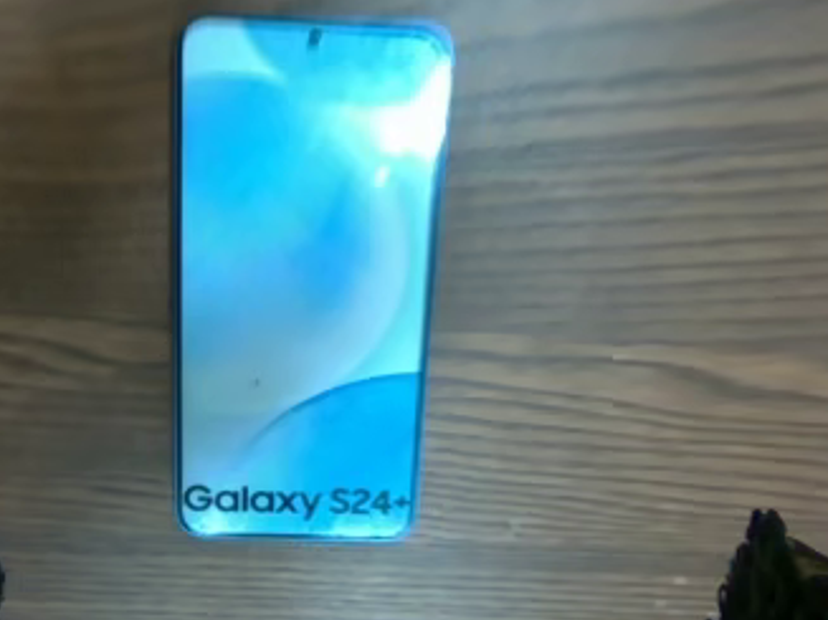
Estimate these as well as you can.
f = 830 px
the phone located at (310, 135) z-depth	23.0 cm.
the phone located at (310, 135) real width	7.4 cm.
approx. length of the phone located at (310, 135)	15.6 cm.
